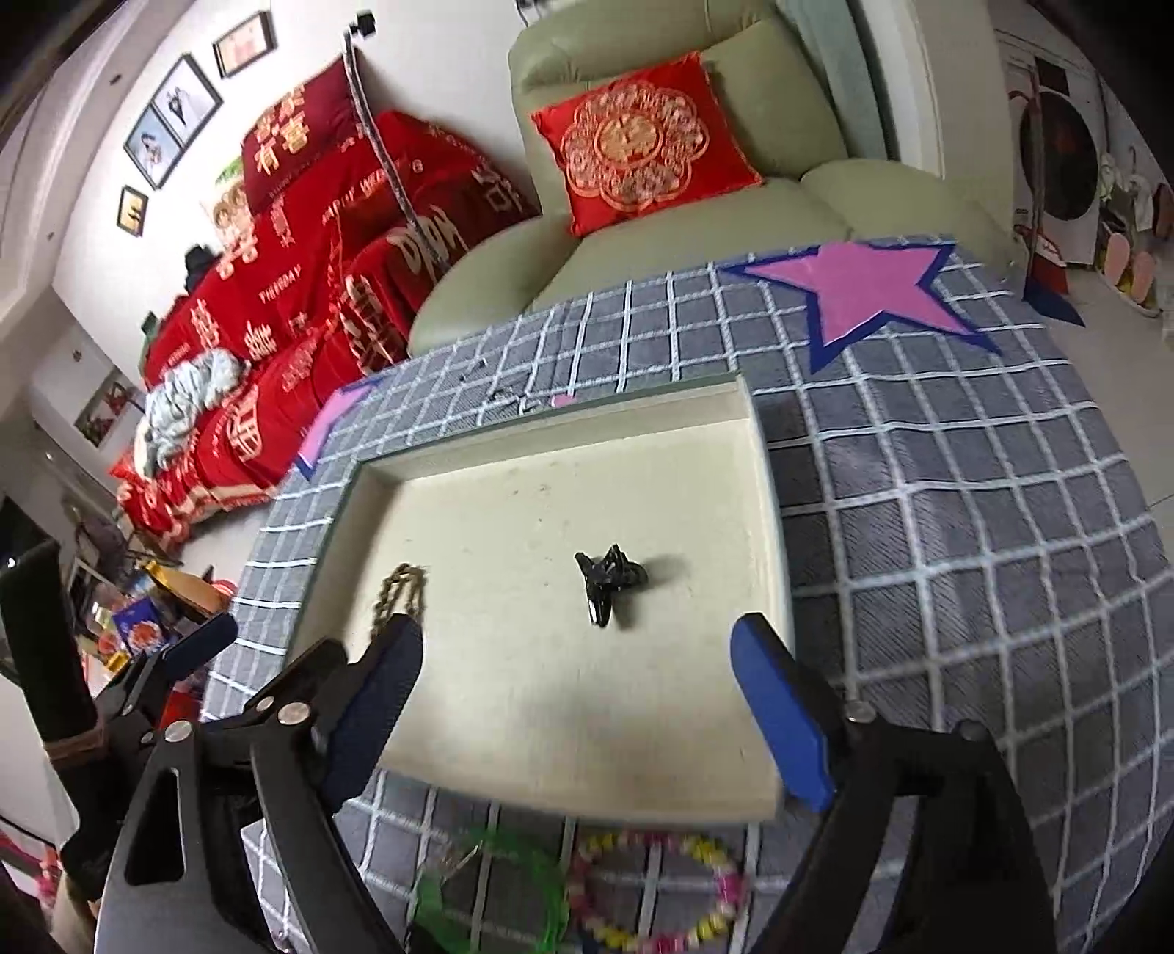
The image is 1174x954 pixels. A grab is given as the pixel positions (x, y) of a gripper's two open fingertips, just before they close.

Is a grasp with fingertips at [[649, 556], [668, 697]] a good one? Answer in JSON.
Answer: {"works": false, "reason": "slips"}

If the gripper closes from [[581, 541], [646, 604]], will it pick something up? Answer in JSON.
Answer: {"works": true}

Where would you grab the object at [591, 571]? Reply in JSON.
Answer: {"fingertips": [[575, 596], [655, 579]]}

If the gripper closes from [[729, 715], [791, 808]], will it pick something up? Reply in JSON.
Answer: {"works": false, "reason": "off_balance"}

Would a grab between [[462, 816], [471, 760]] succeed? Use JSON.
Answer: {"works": false, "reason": "off_balance"}

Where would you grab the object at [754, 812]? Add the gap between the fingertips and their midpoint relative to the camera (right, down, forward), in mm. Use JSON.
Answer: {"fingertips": [[616, 840], [617, 779]], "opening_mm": 27, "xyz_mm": [17, 126, 152]}

